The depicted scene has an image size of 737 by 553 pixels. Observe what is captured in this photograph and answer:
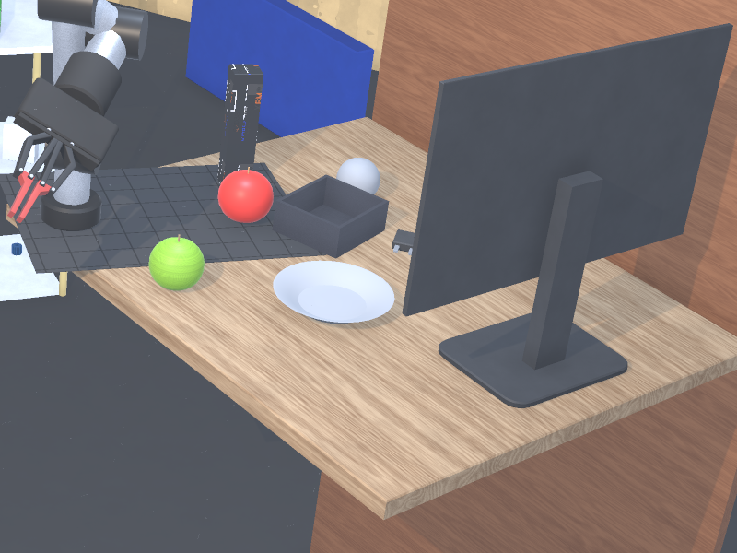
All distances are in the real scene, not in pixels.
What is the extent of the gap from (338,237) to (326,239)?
0.073ft

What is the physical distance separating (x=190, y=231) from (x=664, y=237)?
2.213ft

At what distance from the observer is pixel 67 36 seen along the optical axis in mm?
2388

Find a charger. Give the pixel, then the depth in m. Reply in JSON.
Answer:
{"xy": [403, 241], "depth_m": 2.665}

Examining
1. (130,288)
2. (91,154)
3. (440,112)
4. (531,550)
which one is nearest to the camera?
(440,112)

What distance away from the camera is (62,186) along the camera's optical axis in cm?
257.1

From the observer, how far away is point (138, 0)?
231.95 inches

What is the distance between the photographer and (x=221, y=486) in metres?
3.709

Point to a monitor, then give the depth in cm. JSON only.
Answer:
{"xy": [556, 195], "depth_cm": 230.0}

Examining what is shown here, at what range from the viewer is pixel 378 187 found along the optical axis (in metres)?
2.772

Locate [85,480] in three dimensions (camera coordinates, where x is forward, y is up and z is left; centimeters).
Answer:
(366.6, -40.9, 56.8)

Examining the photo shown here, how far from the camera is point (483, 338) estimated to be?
96.79 inches

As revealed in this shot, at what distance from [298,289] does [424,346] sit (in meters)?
0.201

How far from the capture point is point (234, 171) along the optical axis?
8.742 ft

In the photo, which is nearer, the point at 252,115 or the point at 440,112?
the point at 440,112

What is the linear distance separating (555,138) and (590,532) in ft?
2.954

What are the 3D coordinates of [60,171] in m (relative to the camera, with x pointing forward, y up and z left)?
(2.563, 0.146, 0.432)

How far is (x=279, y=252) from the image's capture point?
2612 mm

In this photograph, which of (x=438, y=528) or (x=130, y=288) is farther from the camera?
(x=438, y=528)
